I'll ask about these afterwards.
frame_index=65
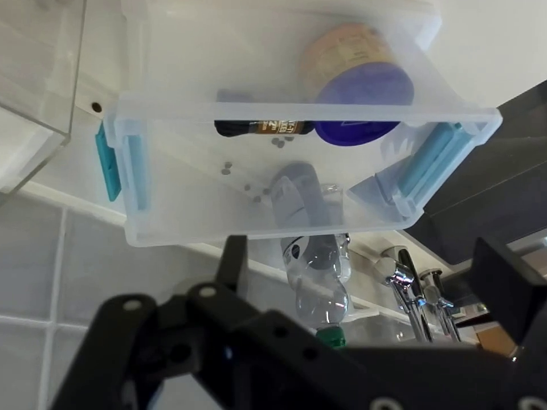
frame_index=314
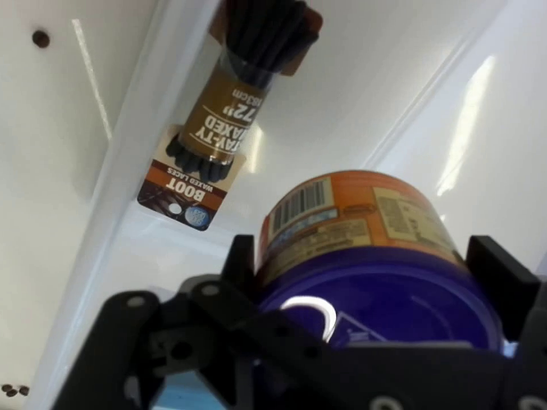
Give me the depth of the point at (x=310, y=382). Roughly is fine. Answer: 3 inches
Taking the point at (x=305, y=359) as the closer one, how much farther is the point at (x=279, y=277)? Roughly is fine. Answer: 2 inches
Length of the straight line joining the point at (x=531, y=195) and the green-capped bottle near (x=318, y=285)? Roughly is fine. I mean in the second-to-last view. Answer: 28 inches
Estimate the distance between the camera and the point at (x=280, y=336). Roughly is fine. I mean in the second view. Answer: 4 inches
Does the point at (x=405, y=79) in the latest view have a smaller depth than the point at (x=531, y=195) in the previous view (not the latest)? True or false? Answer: true
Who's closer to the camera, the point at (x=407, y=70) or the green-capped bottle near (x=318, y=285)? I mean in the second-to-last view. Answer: the point at (x=407, y=70)
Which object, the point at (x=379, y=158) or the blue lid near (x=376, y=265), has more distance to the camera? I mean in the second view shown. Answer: the point at (x=379, y=158)
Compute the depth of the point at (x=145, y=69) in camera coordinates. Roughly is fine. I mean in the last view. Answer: 9 inches
